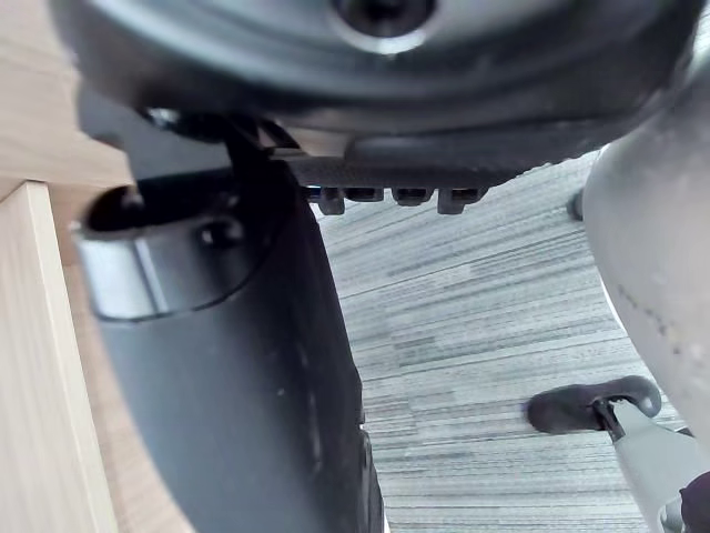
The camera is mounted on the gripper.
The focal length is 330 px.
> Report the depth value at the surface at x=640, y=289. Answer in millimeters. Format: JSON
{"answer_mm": 78}
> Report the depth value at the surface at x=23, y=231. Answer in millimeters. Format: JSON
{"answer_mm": 302}
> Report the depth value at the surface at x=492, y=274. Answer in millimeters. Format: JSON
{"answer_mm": 578}
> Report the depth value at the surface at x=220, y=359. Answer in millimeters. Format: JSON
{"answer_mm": 49}
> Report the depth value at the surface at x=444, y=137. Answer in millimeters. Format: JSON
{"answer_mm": 53}
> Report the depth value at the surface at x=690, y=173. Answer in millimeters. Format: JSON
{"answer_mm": 61}
